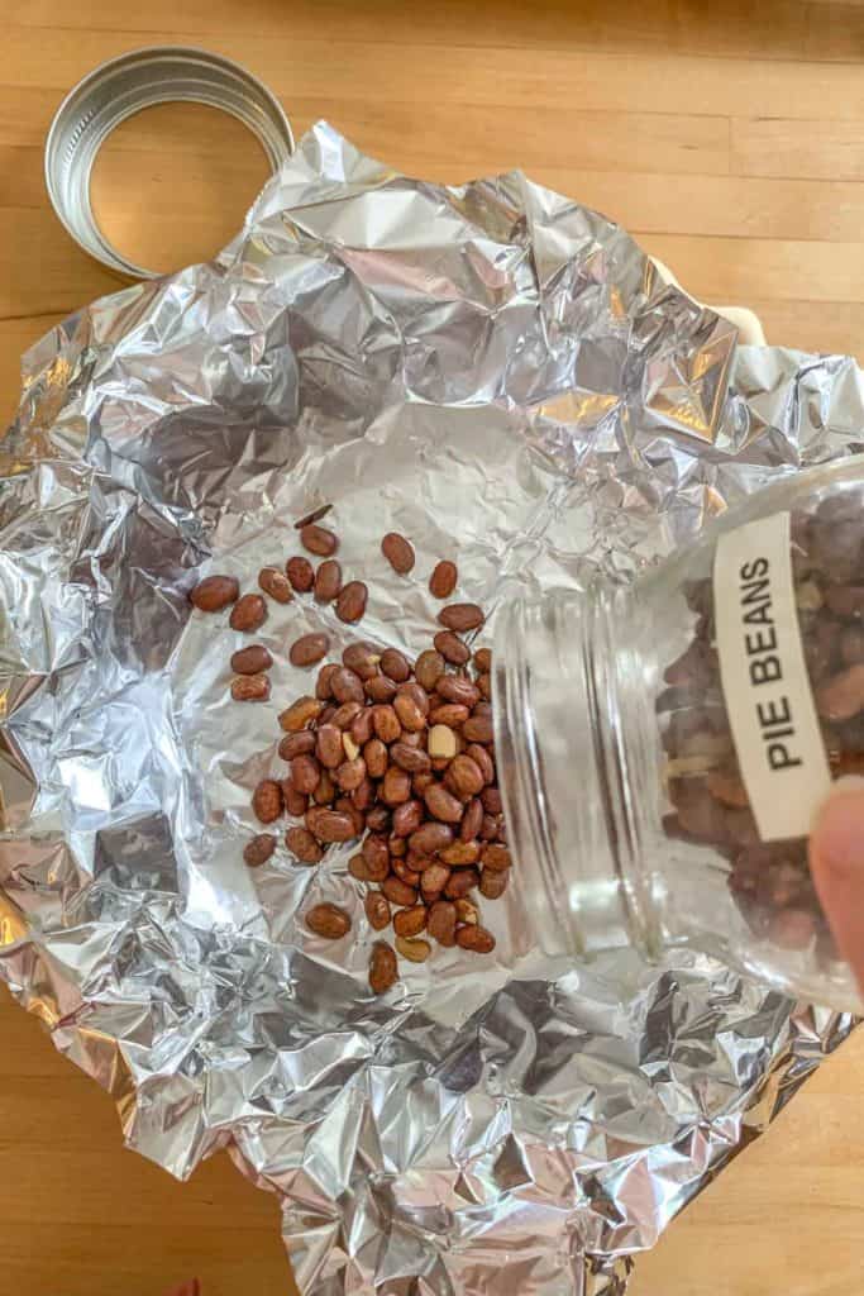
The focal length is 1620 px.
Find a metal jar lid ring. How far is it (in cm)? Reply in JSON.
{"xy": [128, 100], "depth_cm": 43.4}
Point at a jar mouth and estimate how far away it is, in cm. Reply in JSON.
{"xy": [566, 773], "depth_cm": 33.6}
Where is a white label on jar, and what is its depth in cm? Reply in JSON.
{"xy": [768, 677], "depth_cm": 29.8}
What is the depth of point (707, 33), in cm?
45.0
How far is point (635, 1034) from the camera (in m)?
0.391
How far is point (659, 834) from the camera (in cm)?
32.4
